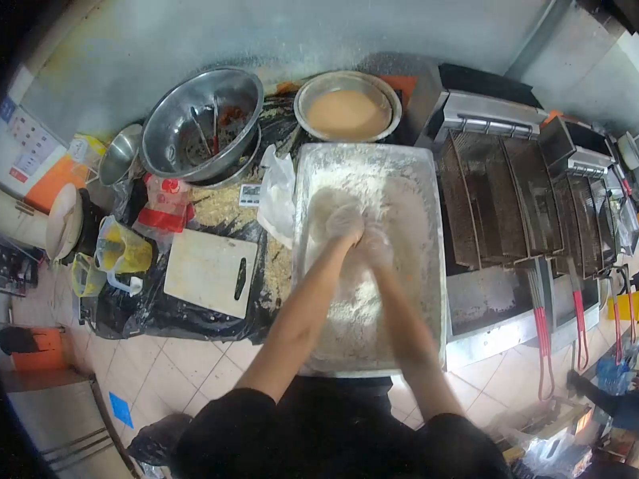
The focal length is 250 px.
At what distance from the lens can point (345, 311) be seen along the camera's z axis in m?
0.581

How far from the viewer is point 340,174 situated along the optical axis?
2.162 ft

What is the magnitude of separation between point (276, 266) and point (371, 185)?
33.4 centimetres

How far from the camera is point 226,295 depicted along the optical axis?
64.3 cm

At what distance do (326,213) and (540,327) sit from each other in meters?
0.587

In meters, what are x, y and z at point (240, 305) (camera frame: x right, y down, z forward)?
(-0.220, 0.178, 0.636)

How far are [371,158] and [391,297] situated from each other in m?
0.351

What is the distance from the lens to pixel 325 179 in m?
0.665

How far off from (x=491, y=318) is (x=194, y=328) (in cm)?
89.7

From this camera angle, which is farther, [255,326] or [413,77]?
[413,77]

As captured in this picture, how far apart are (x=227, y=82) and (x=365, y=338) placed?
2.688ft

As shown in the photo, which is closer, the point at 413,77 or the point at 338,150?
the point at 338,150

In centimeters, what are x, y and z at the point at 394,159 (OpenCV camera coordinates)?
(18.7, -20.5, 58.0)

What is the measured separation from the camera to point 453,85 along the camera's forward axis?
0.422 metres

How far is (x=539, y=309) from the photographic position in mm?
308

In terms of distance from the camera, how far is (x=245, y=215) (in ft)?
2.278

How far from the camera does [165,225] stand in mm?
664

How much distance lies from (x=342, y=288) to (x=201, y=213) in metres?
0.481

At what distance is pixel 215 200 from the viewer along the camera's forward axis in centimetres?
69.6

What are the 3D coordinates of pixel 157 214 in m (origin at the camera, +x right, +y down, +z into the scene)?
(-0.523, -0.080, 0.659)
